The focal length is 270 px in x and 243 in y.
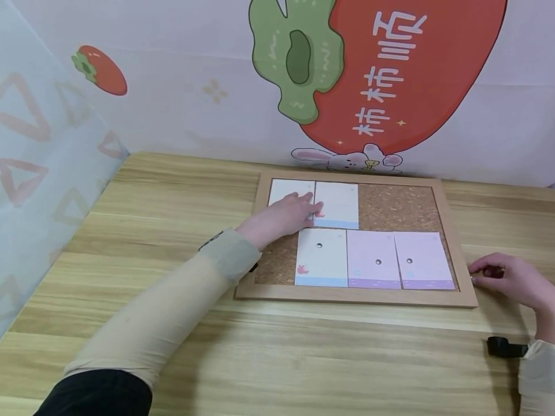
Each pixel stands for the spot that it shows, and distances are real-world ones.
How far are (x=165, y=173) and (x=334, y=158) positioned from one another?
1.212 feet

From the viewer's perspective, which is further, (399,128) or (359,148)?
(359,148)

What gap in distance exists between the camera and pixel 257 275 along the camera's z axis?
46.9 centimetres

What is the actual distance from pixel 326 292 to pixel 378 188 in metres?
0.272

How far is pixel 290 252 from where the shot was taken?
0.491 meters

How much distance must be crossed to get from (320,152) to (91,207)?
1.527 ft

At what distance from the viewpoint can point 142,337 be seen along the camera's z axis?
30.9cm

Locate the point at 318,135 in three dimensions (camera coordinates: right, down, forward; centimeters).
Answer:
(7.9, -15.3, 51.3)

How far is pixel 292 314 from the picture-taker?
17.16 inches

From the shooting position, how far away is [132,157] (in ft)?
2.204

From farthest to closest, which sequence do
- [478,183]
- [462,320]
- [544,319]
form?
[478,183], [462,320], [544,319]

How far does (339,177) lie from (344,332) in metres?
0.344

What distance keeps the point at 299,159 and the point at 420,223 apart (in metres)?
0.287

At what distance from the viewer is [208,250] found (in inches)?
14.50

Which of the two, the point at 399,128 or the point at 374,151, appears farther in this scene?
the point at 374,151

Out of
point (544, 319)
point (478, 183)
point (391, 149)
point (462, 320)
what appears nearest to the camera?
point (544, 319)

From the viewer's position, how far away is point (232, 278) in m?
0.365

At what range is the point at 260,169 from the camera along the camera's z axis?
2.007 ft

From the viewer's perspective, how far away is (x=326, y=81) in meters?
0.418

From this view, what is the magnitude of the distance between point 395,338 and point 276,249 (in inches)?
9.93

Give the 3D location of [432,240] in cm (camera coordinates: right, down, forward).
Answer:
(29.2, 6.8, 47.7)

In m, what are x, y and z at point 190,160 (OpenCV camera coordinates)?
(-0.195, -0.121, 0.658)

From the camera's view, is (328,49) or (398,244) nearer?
(328,49)
